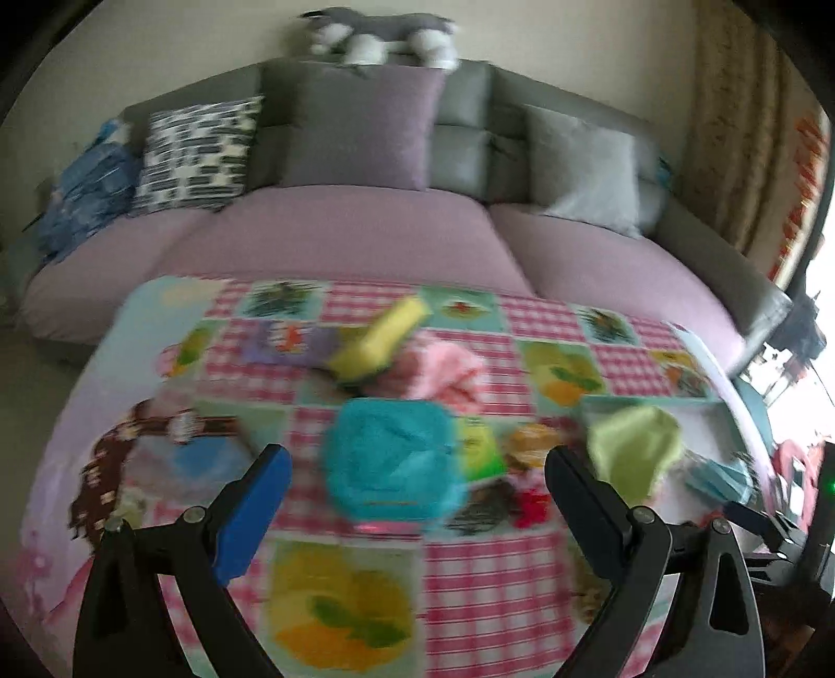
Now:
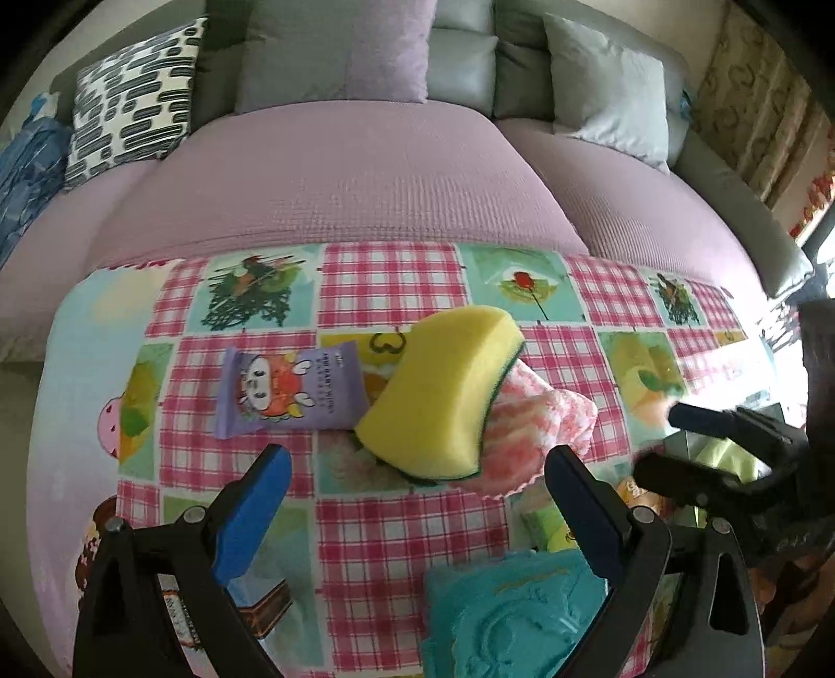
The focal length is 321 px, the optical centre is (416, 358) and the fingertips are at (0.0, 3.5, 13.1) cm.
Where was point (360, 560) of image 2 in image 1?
[313, 444]
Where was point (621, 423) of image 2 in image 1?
[526, 395]
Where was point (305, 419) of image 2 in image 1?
[299, 358]
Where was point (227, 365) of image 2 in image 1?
[258, 334]
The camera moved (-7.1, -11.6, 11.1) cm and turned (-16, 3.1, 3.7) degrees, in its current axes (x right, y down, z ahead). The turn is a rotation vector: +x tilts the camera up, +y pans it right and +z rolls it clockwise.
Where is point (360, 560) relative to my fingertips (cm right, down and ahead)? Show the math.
In image 1: (313, 444)
Lens distortion: too large to triangulate
Depth by eye: about 16.7 cm
Right of the camera: about -3.4 cm
Down from the camera: about 12.4 cm
Offset = (right, down, depth) - fingertips = (-3.4, 12.4, 16.7) - (0.0, 3.5, 13.1) = (-3.4, 8.9, 3.6) cm
Between the fingers? no
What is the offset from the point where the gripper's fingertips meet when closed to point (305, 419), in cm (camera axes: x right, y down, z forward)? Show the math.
In image 1: (299, 358)
Lens distortion: small
With the camera's turn undone = (299, 358) rotated by (16, -3.1, -3.7) degrees = (271, 274)
Parallax in y = 274 - 419 = -145 px
Pixels from centre = 274 - 358 = -84 px
Depth = (focal length * move down - pixels from centre * move ahead) / parallax = (321 * (-11.6) - (-84) * 11.1) / (-145) = (-3723.6 - (-932.4)) / (-145) = -2791.2 / (-145) = 19.2 cm
Right of the camera: about -7.0 cm
Down from the camera: about 3.8 cm
Offset = (right, down, depth) - fingertips = (-7.0, 3.8, 19.2) - (0.0, 3.5, 13.1) = (-7.0, 0.3, 6.1) cm
Between the fingers? no
